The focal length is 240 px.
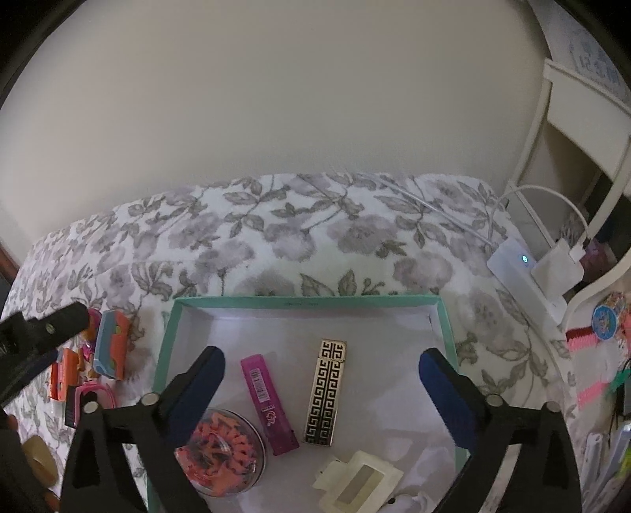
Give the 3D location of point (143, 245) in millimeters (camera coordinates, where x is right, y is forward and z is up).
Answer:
(-245, 270, 45)

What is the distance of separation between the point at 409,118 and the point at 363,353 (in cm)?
32.1

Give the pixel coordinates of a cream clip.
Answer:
[357,487]

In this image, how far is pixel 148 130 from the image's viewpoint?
262mm

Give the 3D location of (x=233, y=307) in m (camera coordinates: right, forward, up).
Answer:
(-0.073, 0.197, -0.025)

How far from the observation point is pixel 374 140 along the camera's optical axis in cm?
30.9

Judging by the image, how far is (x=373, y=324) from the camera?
0.648 ft

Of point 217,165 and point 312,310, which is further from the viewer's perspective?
point 217,165

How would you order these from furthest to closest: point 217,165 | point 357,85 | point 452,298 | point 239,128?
point 217,165, point 239,128, point 357,85, point 452,298

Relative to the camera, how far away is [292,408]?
0.533 feet

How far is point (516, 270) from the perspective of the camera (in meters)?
0.19

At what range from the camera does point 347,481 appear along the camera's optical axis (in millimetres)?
112

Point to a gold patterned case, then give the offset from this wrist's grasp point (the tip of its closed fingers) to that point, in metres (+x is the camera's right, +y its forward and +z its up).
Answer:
(327, 391), offset (0.005, 0.028, -0.043)

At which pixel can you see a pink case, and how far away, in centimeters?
(268, 403), 15.8 centimeters

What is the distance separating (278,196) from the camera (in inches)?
11.88

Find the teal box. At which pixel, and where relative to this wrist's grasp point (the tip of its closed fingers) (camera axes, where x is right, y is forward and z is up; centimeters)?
[448, 336], offset (9.7, 3.5, -0.8)

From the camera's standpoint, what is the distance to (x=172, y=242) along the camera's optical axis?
0.876 ft

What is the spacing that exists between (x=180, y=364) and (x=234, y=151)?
0.984 feet

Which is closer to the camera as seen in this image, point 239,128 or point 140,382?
point 140,382

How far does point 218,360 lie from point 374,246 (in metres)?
0.19

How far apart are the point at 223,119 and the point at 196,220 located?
155 mm
